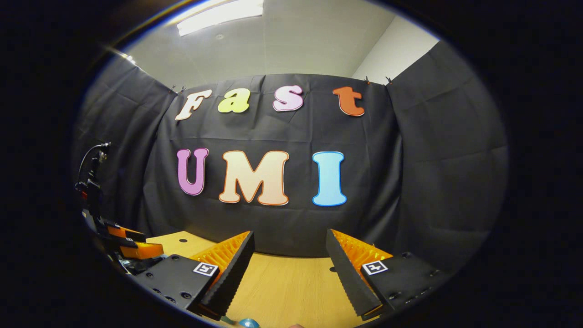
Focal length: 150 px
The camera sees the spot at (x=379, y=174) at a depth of 70.6 centimetres.
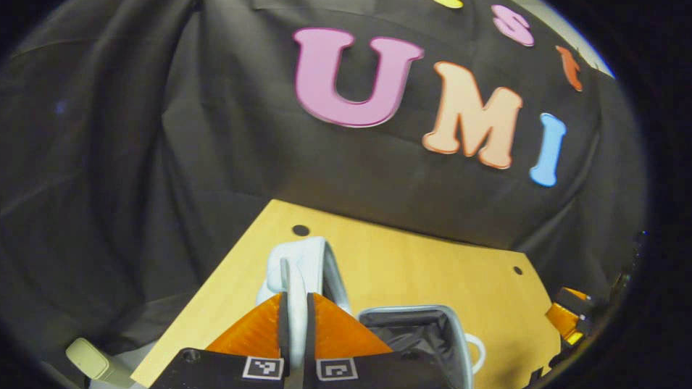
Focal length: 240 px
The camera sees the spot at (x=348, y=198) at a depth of 72.1 centimetres.
